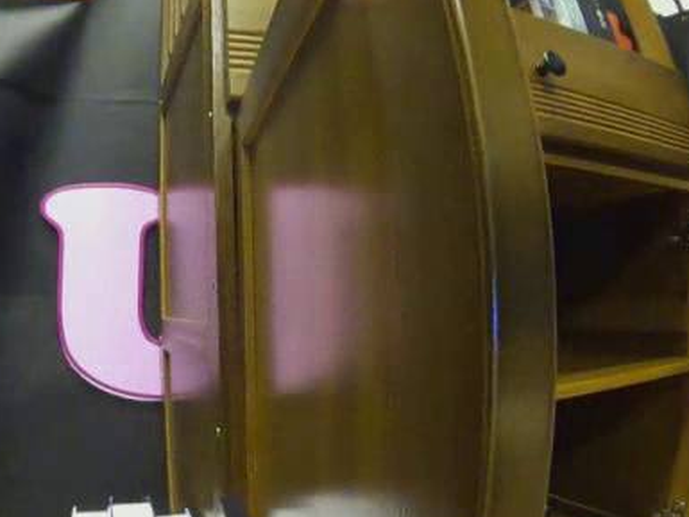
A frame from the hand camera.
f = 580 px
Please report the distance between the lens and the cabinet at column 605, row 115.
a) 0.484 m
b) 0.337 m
a) 0.484 m
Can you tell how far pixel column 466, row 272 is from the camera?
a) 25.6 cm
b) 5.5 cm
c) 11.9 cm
c) 11.9 cm
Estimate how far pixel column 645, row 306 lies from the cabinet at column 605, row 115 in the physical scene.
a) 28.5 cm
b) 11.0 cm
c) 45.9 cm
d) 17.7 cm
a) 28.5 cm
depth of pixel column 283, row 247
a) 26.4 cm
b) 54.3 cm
a) 26.4 cm
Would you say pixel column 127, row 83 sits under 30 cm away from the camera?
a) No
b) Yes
a) No
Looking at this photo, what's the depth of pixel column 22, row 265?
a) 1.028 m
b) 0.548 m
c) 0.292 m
b) 0.548 m
